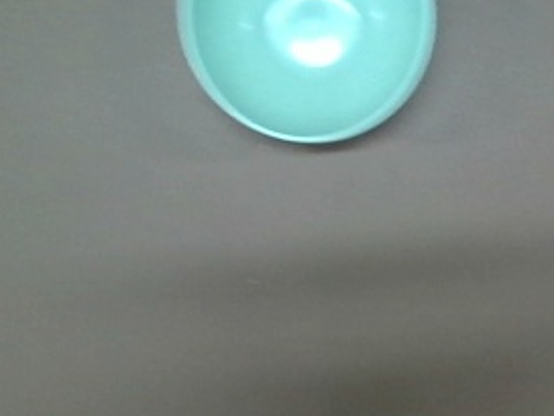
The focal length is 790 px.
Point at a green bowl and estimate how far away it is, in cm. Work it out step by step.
Location: (308, 5)
Endpoints: (178, 13), (434, 13)
Size in the image = 434 − 178 = 256 px
Real size ≈ 13.9 cm
Distance = focal length × real size ÷ size in the image = 790 × 13.9 ÷ 256 = 42.9 cm
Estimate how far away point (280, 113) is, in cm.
45.8
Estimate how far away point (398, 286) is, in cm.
50.7
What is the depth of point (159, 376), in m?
0.51
